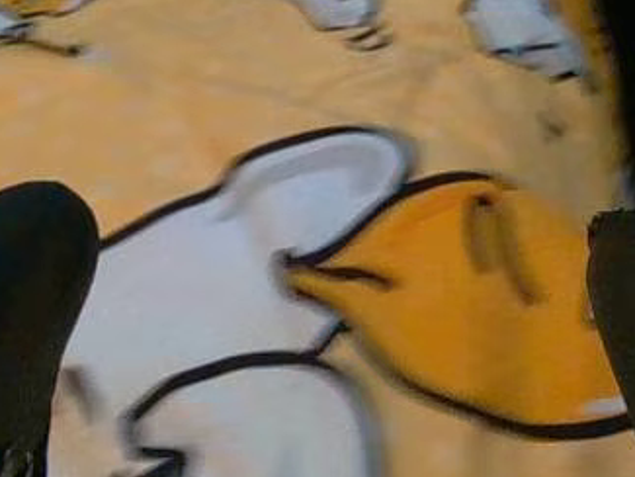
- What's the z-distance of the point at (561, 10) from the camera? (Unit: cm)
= 62.6
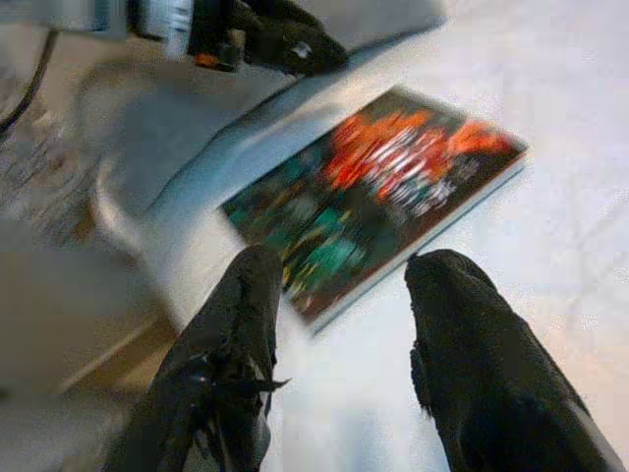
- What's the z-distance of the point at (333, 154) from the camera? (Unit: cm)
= 32.8
